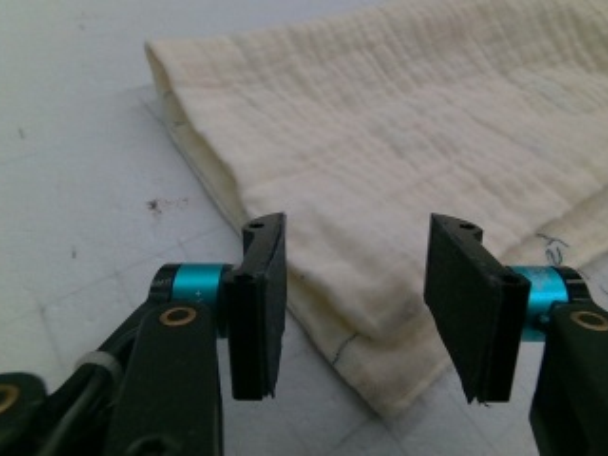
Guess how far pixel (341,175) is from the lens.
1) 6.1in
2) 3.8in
1

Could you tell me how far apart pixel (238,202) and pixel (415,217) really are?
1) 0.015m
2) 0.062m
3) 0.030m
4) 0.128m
2

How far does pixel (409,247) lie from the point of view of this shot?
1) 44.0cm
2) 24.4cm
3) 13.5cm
3

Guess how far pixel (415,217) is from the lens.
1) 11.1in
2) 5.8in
2

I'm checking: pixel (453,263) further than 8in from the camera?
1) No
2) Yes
1

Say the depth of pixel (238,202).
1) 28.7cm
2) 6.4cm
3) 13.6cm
3

